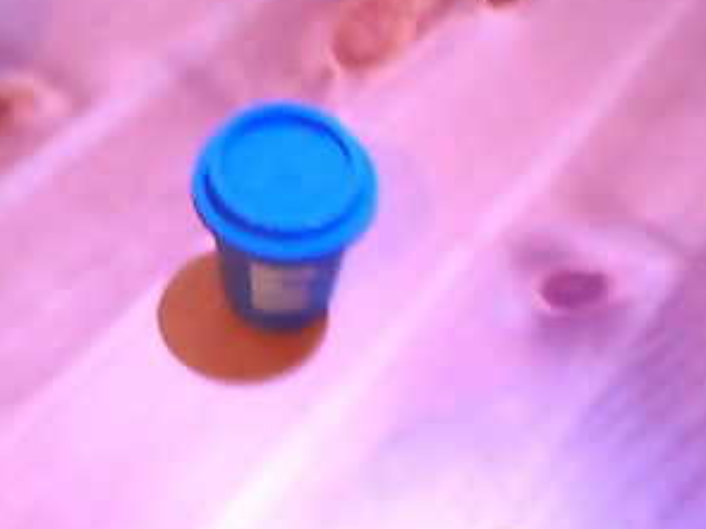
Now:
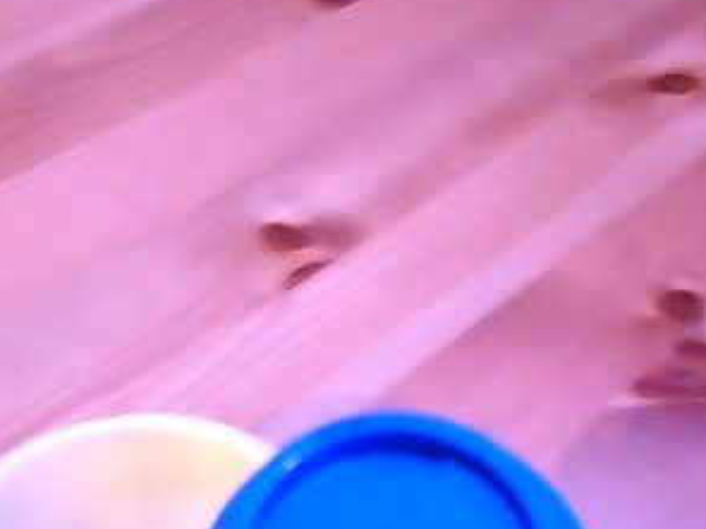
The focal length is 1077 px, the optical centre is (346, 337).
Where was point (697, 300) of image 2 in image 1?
out of view
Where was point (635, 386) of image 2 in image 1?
out of view
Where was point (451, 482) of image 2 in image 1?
moved
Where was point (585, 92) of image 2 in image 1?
out of view
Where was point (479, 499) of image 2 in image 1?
moved
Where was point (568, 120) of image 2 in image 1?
out of view
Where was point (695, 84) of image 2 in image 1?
out of view
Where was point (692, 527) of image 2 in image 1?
out of view
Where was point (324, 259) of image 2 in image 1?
out of view
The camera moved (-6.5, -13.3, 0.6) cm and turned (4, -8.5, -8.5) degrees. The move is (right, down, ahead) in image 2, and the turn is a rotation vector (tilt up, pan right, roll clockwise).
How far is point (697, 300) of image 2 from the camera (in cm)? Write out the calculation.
Same point in image 1: out of view, so can't triangulate
Estimated depth: about 34.7 cm
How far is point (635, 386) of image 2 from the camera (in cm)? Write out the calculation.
Same point in image 1: out of view, so can't triangulate
Estimated depth: about 32.6 cm
